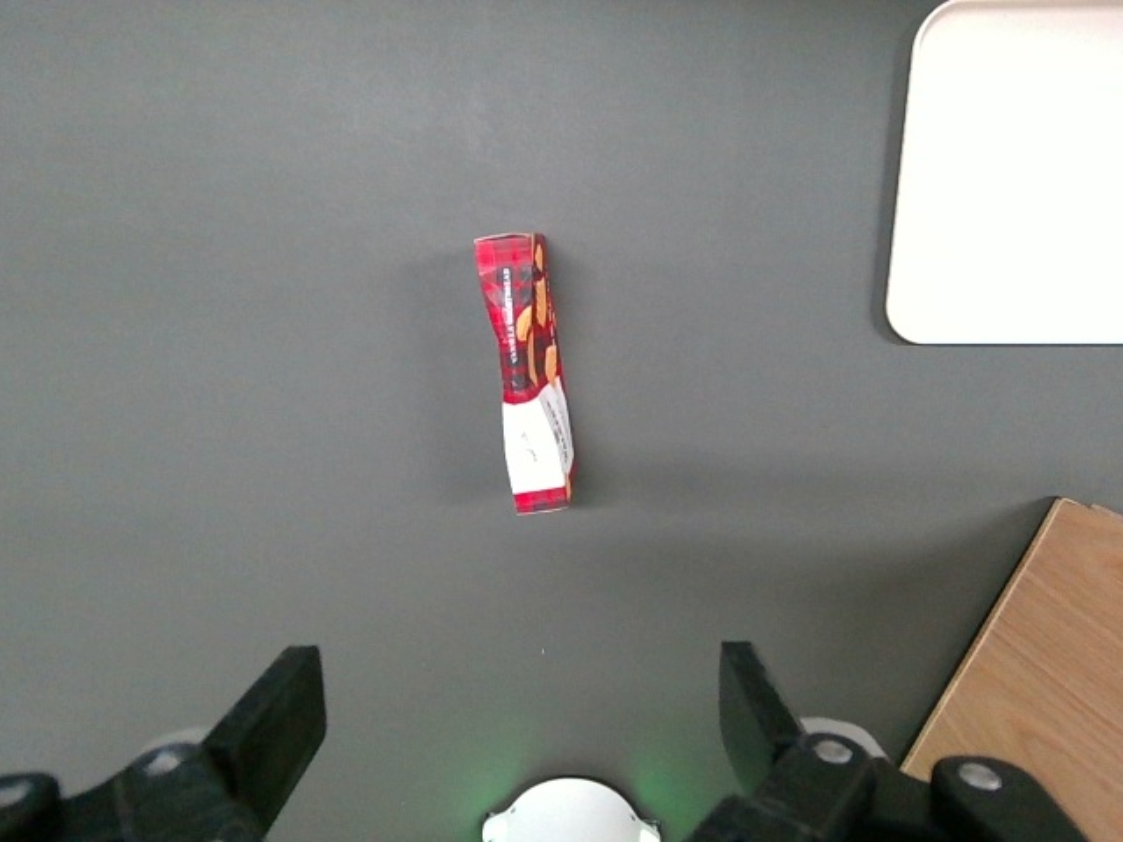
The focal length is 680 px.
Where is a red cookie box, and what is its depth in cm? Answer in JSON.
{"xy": [532, 374], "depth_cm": 51.6}
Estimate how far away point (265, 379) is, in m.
0.617
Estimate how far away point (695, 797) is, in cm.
71.3
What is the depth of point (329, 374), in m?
0.614
